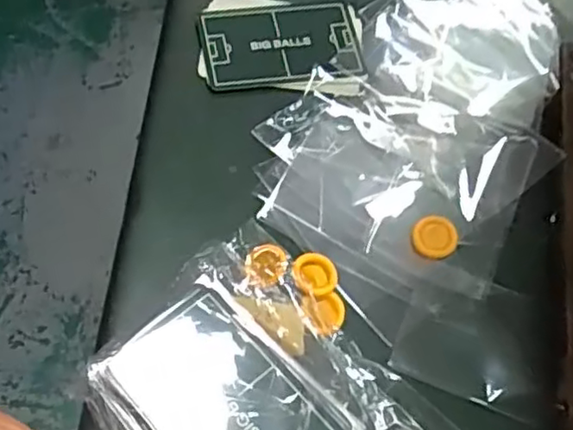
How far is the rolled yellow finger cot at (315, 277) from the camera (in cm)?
28.9
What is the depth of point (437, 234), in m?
0.30
